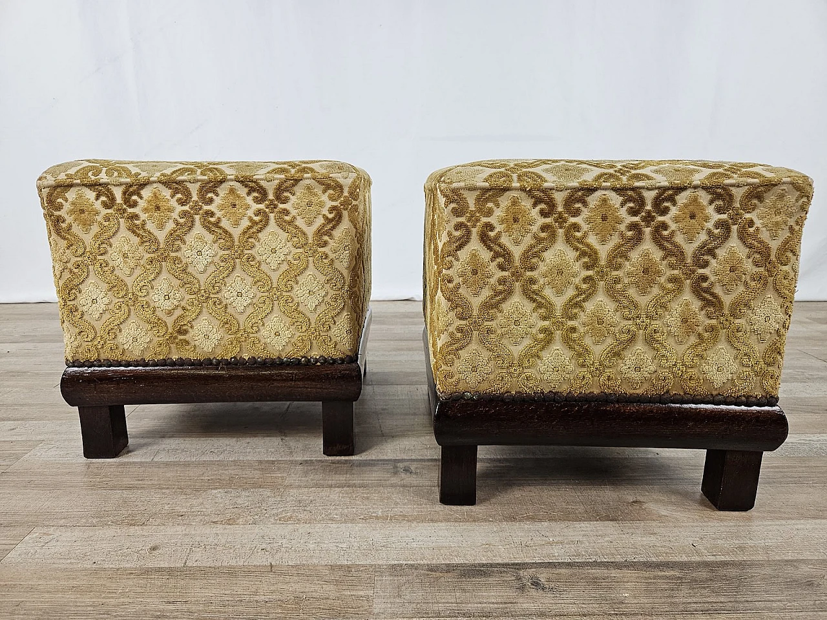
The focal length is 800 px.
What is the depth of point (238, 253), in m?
0.985
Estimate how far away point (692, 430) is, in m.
0.901
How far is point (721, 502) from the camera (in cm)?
93.5
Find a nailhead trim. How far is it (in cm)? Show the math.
Position in the image: (613, 399)
Edge pixels: (437, 394), (776, 399)
Span in pixels = sqrt((776 - 437)**2 + (399 - 394)**2) = 339 px
Actual span ~ 38.2 cm
Depth = focal length * actual span / span in pixels = 800 * 38.2 / 339 = 90.1 cm
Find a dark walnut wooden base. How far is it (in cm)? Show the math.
Position in the image: (608, 428)
Edge pixels: (435, 431), (780, 443)
Span in pixels = sqrt((780 - 435)**2 + (443 - 431)**2) = 345 px
Actual span ~ 39.2 cm
Depth = focal length * actual span / span in pixels = 800 * 39.2 / 345 = 90.9 cm
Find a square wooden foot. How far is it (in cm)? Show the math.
Position in the image: (731, 478)
Edge pixels: (726, 509), (736, 449)
Span in pixels = sqrt((736 - 726)**2 + (509 - 449)**2) = 61 px
Actual span ~ 7.0 cm
Depth = focal length * actual span / span in pixels = 800 * 7.0 / 61 = 91.8 cm
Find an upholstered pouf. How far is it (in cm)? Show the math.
Position in the image: (613, 309)
Edge pixels: (428, 315), (791, 305)
Span in pixels = sqrt((791 - 428)**2 + (315 - 305)**2) = 363 px
Actual span ~ 40.1 cm
Depth = focal length * actual span / span in pixels = 800 * 40.1 / 363 = 88.4 cm
